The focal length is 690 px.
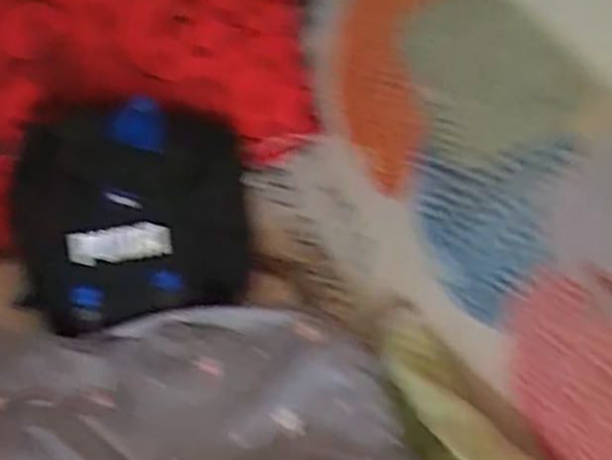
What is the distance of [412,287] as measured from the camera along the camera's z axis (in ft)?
3.717

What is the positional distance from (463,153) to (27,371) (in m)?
0.623

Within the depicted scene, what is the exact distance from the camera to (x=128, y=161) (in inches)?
37.37

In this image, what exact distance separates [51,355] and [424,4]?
707 mm

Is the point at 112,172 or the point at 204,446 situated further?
the point at 112,172

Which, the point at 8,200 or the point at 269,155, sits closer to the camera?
the point at 8,200

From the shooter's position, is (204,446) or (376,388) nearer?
(204,446)

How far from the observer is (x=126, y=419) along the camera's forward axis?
2.840 feet

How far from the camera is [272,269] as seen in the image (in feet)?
3.930

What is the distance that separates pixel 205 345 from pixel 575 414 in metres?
0.474

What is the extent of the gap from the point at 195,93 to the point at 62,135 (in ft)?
0.706

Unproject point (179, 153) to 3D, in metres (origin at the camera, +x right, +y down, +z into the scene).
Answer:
(-0.172, -0.104, 0.936)

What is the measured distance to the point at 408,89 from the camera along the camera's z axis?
95.8 cm

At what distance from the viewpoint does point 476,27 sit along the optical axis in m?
0.976

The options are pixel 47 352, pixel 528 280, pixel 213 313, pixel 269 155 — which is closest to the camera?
pixel 528 280

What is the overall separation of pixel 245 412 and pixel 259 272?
35.8cm

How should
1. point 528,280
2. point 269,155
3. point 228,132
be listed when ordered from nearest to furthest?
1. point 528,280
2. point 228,132
3. point 269,155

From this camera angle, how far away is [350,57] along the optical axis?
43.33 inches

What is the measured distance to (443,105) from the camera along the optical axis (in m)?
0.916

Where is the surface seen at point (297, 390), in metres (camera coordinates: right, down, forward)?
(-0.011, 0.211, 0.925)

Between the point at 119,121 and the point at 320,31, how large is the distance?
0.384 m

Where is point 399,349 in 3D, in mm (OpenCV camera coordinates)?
(130, 166, 979)

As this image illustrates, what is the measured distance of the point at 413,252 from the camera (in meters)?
1.072
